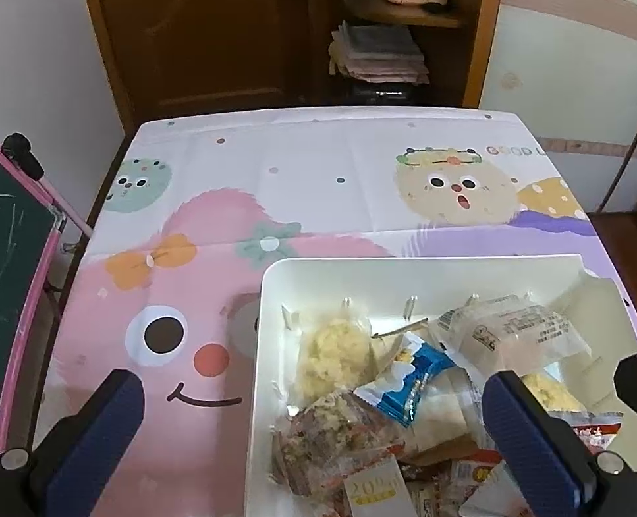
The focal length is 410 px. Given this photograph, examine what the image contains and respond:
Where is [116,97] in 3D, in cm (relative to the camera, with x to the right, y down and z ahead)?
(-87.4, -70.1, 150.6)

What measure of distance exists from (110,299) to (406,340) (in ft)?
1.018

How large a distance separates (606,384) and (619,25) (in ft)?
3.697

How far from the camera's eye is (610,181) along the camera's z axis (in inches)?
50.58

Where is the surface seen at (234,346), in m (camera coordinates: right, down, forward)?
(-0.078, 0.083, 0.369)

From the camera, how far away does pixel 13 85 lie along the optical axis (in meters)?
0.821

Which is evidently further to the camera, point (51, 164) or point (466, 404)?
point (51, 164)

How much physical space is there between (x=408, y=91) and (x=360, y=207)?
0.929m

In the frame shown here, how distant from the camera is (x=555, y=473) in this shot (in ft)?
0.217

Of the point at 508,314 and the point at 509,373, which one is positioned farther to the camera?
the point at 508,314

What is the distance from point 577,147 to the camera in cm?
115.8

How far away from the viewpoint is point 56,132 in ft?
3.555

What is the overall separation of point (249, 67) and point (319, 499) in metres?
1.611

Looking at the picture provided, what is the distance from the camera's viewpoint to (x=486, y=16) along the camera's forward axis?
0.806m

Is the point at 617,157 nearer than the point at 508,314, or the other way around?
the point at 508,314

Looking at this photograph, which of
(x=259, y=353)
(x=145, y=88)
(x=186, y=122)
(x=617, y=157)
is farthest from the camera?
(x=145, y=88)

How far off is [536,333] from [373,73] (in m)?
1.097

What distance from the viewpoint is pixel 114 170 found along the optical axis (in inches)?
59.54

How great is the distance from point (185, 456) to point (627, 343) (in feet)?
1.287

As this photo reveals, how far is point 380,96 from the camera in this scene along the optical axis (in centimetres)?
123.1

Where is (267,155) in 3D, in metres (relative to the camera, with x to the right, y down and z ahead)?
(-0.070, -0.144, 0.551)

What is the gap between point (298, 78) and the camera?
1582 mm

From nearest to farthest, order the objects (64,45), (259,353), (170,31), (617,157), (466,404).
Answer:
(259,353)
(466,404)
(64,45)
(617,157)
(170,31)
